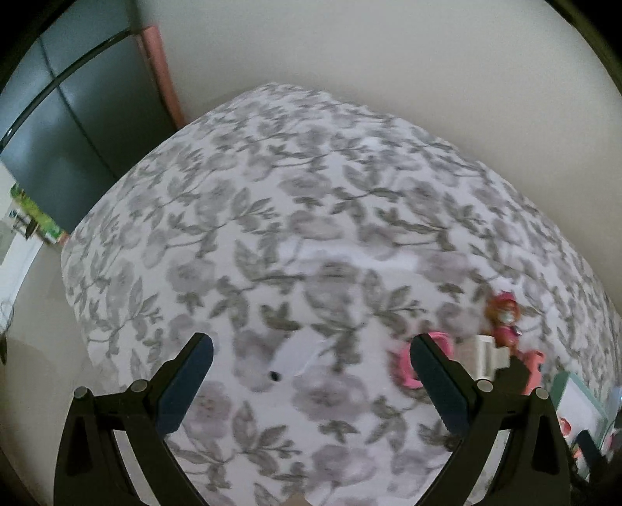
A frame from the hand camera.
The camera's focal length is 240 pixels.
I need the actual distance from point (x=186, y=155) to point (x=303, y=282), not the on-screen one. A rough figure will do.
0.35 m
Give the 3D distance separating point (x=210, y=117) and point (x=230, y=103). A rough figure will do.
0.07 m
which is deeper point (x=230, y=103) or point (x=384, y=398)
point (x=230, y=103)
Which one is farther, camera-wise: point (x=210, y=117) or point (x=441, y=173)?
point (x=210, y=117)
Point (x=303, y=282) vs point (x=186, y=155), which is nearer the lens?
point (x=303, y=282)
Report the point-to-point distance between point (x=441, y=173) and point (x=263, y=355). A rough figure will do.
0.37 m
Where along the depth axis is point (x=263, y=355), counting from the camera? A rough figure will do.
0.22 m
